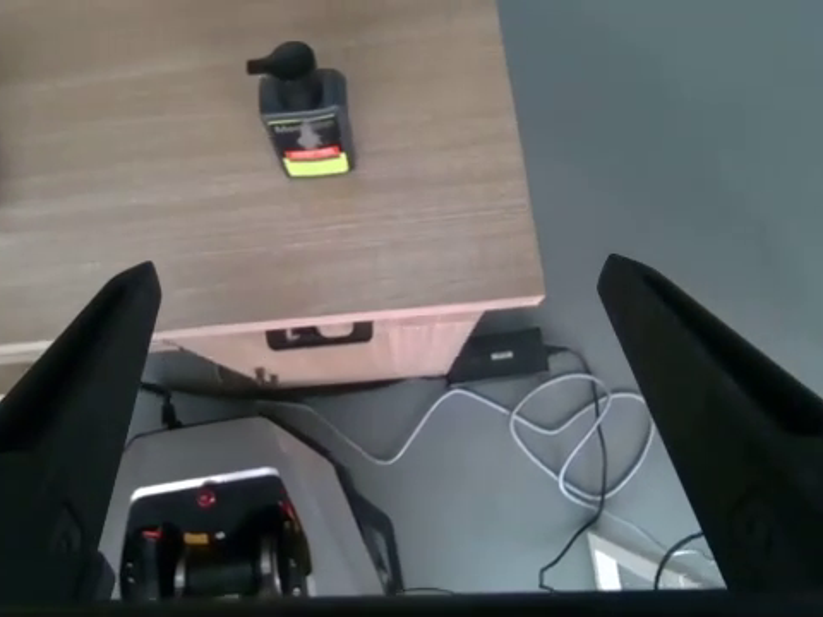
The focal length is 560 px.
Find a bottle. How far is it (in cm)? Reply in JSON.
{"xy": [302, 91], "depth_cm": 38.1}
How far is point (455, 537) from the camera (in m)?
1.081
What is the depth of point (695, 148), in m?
1.248
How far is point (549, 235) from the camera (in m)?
1.210
